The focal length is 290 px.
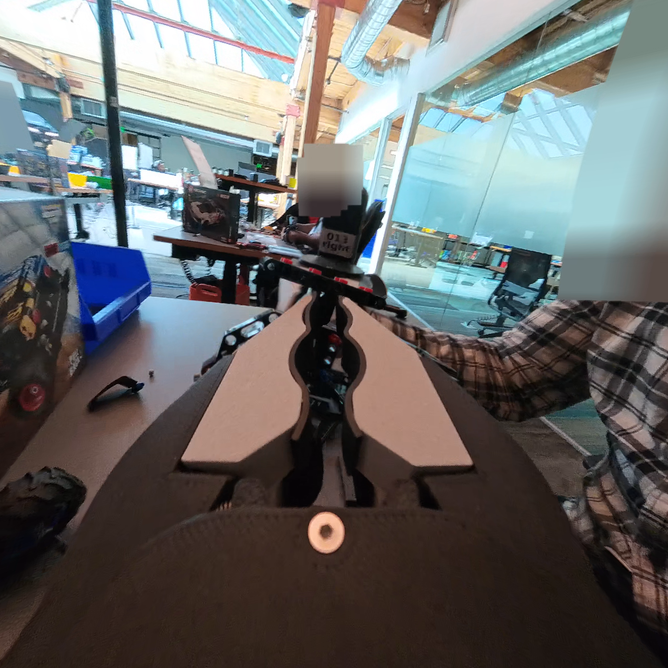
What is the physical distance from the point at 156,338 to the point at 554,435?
6.887 feet

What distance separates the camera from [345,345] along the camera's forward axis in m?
0.105

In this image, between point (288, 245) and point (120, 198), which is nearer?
point (120, 198)

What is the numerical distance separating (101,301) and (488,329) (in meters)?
3.441

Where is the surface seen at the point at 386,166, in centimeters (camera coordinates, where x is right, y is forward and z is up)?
(81.7, 454.5, 260.8)

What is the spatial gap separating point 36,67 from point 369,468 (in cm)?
813.9

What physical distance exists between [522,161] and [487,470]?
3462 mm

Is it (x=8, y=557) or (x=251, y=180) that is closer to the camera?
(x=8, y=557)

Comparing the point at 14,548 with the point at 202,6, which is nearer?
the point at 14,548

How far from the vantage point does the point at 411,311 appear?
355.9cm

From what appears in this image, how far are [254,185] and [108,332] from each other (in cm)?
238.4

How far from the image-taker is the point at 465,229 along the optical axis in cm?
312.8

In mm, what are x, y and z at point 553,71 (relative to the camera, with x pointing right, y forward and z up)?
(1997, 2665, 2394)

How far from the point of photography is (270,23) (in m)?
3.972

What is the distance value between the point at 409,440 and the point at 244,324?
162 millimetres

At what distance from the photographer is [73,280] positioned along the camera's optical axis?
0.305m

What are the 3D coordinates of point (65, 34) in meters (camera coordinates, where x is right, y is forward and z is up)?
(-4.014, 4.249, 4.489)

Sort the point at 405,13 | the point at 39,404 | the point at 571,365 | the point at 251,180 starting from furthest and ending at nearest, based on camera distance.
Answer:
1. the point at 405,13
2. the point at 251,180
3. the point at 571,365
4. the point at 39,404

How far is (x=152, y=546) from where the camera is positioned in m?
0.048

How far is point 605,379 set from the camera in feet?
1.063

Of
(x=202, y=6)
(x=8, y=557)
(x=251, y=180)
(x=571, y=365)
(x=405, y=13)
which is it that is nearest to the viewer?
(x=8, y=557)

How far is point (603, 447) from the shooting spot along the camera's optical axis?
1695 mm

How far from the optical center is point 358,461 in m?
0.072
